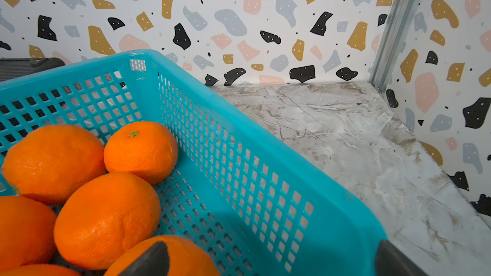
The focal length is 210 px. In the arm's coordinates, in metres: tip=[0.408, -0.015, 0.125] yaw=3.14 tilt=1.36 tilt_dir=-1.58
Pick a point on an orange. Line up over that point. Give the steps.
Orange: pixel (108, 217)
Where the gripper would land: below the image
Error right in the image ≈ -0.125 m
Error up in the image ≈ 0.045 m
Image right, in the arm's axes = (cos(yaw), sin(yaw)) = (cos(3.14), sin(3.14)) = (-1.000, 0.002)
Image up, in the arm's axes = (-sin(yaw), cos(yaw)) = (-0.002, -1.000)
Move = error right × image right + error up × image up = -0.125 × (-1.000, 0.002) + 0.045 × (-0.002, -1.000) = (0.125, -0.045) m
New position = tip + move = (0.408, -0.015) + (0.125, -0.045) = (0.533, -0.060) m
Length of the move = √(0.125² + (-0.045)²) = 0.133 m
Already lined up (within 0.02 m)? 0.133 ≥ 0.02, so no
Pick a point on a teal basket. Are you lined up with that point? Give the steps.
Teal basket: pixel (290, 236)
Where the gripper would land: below the image
Error right in the image ≈ 0.014 m
Error up in the image ≈ 0.035 m
Image right, in the arm's axes = (cos(yaw), sin(yaw)) = (cos(3.14), sin(3.14)) = (-1.000, 0.002)
Image up, in the arm's axes = (-sin(yaw), cos(yaw)) = (-0.002, -1.000)
Move = error right × image right + error up × image up = 0.014 × (-1.000, 0.002) + 0.035 × (-0.002, -1.000) = (-0.014, -0.035) m
New position = tip + move = (0.408, -0.015) + (-0.014, -0.035) = (0.394, -0.050) m
Length of the move = √((-0.014)² + (-0.035)²) = 0.038 m
Lined up (within 0.02 m)? 0.038 ≥ 0.02, so no
